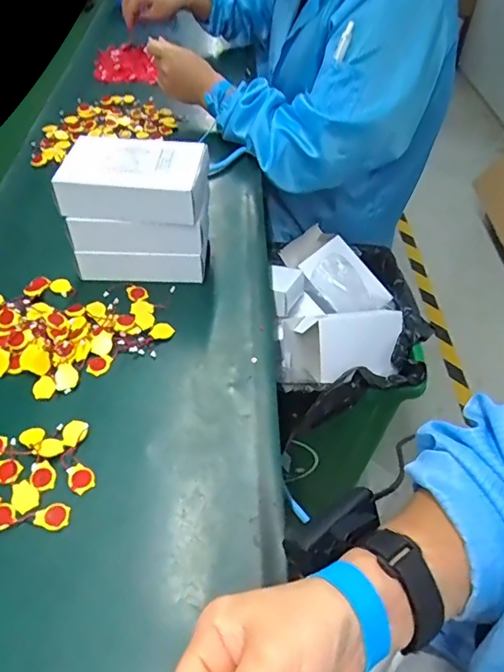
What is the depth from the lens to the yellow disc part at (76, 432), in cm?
43.1
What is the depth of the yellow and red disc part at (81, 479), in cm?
40.4
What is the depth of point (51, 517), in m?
0.380
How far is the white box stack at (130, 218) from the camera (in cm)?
54.6
